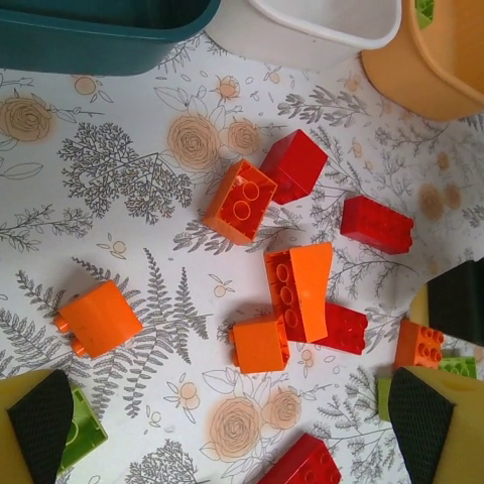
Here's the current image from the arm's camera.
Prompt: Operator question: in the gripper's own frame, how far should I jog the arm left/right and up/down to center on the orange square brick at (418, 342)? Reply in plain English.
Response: The in-plane displacement from the gripper axis to the orange square brick at (418, 342) amounts to 0.163m right and 0.147m down.

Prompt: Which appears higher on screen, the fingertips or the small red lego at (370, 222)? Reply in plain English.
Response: The small red lego at (370, 222) is higher in the 2D image.

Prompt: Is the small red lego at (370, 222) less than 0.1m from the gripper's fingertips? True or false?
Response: false

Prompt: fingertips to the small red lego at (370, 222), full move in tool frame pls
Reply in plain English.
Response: In gripper coordinates, the offset from the fingertips to the small red lego at (370, 222) is 0.118m right, 0.053m down and 0.226m forward.

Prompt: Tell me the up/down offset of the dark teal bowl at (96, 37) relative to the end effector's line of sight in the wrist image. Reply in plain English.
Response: Looking through the wrist camera, the vertical separation between the gripper's forward line and the dark teal bowl at (96, 37) is 0.079m up.

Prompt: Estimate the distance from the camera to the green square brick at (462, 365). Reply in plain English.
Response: The camera sees the green square brick at (462, 365) at a depth of 0.363m.

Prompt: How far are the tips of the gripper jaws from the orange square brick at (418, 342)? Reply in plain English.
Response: Measured from the fingertips, the orange square brick at (418, 342) is 0.291m away.

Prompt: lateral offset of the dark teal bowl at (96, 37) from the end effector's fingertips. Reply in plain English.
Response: The off-center distance of the dark teal bowl at (96, 37) from the gripper centerline is 0.062m left.

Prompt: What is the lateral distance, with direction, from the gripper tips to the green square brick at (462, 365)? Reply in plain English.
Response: The side-to-side move that centers the gripper on the green square brick at (462, 365) is 0.222m right.

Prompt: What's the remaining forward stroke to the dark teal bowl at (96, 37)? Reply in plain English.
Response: Measured along the approach axis, the fingertips are short of the dark teal bowl at (96, 37) by 0.139m.

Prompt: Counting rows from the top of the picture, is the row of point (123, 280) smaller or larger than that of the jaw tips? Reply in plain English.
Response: The row number is smaller for point (123, 280).

